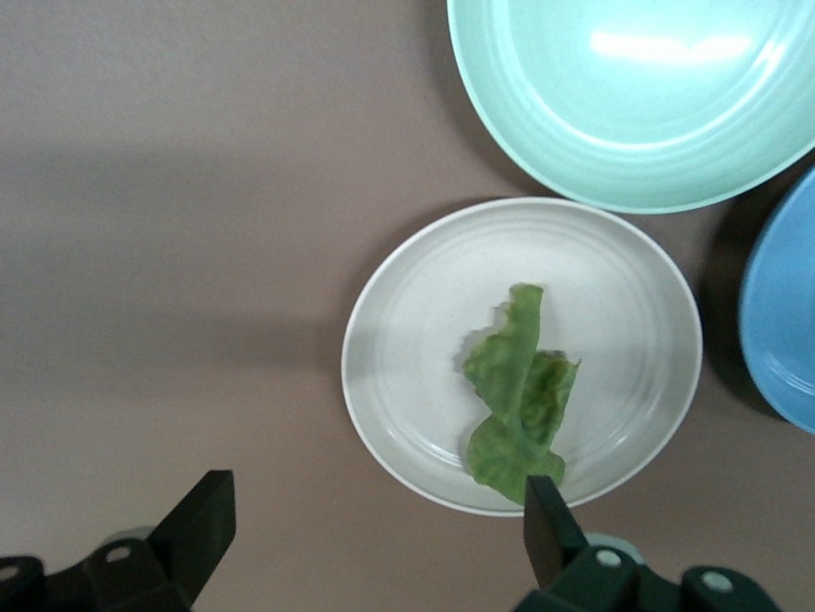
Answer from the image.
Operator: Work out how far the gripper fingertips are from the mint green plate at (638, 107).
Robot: It measures 8.5 inches.
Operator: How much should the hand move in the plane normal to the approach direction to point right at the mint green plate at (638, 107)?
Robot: You'd move 4.8 inches to the right and 6.1 inches up.
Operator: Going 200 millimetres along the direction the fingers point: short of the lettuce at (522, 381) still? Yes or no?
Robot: No.
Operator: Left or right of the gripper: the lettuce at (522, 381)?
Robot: Right, judging by the image.
